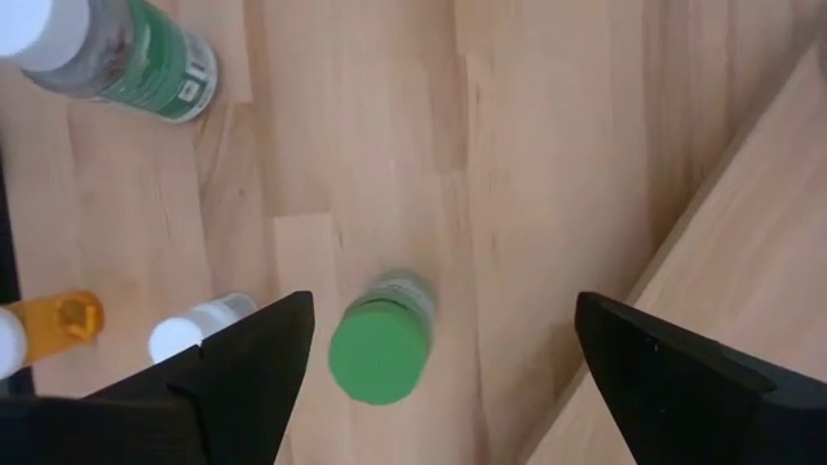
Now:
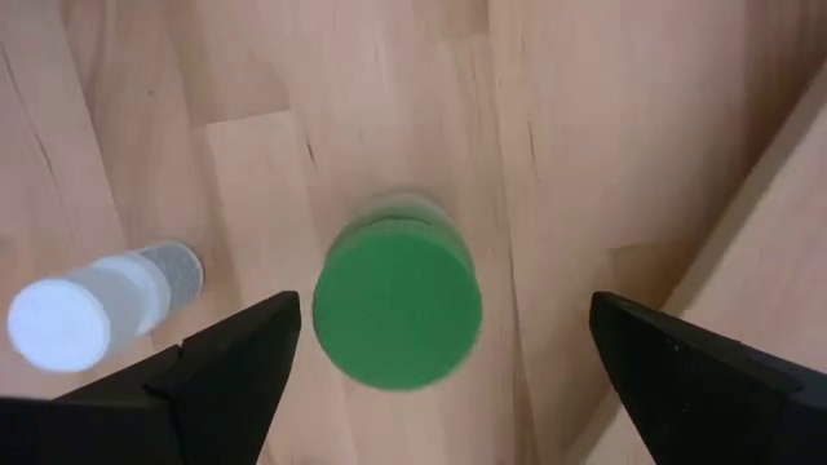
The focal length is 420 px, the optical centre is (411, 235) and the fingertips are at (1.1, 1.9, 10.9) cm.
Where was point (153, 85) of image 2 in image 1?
[243, 188]
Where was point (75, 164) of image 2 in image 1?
[186, 237]
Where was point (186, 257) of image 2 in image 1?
[249, 305]
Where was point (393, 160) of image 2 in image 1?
[397, 250]
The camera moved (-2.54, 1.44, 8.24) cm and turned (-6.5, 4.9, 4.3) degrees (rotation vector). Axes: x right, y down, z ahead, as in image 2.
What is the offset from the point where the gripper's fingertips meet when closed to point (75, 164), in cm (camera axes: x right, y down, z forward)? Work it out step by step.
Match in image 1: (186, 237)
Lens distortion: small
Corrected for the turn = (186, 237) rotated by (6.5, -4.9, -4.3) degrees = (135, 207)
Disparity in x = 135 - 75 = 60 px
Pixels from centre = 135 - 411 = -276 px
Depth = (focal length · move right - pixels from centre · move ahead) / disparity = (420 · (-2.54) - (-276) · 8.24) / 60 = (-1066.8 - (-2274.24)) / 60 = 1207.44 / 60 = 20.1 cm
Right of the camera ≈ -16.3 cm
Down from the camera ≈ -3.4 cm
Offset = (right, down, depth) - fingertips = (-16.3, -3.4, 20.1) - (1.1, 1.9, 10.9) = (-17.4, -5.3, 9.2) cm
Between the fingers? no
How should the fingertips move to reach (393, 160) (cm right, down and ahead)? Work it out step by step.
Match in image 1: (397, 250)
Lens distortion: small
Corrected for the turn = (397, 250) rotated by (6.5, -4.9, -4.3) degrees = (360, 205)
Disparity in y = 205 - 160 = 45 px
Pixels from centre = 205 - 235 = -30 px
Depth = (focal length · move down - pixels from centre · move ahead) / disparity = (420 · 1.44 - (-30) · 8.24) / 45 = (604.8 - (-247.2)) / 45 = 852 / 45 = 18.9 cm
Right of the camera = (x - centre x) · depth / focal length = (393 - 411) · 18.9 / 420 = -0.8 cm
Down from the camera = (y - centre y) · depth / focal length = (160 - 235) · 18.9 / 420 = -3.4 cm
Offset = (right, down, depth) - fingertips = (-0.8, -3.4, 18.9) - (1.1, 1.9, 10.9) = (-1.9, -5.3, 8.0) cm
Between the fingers? no
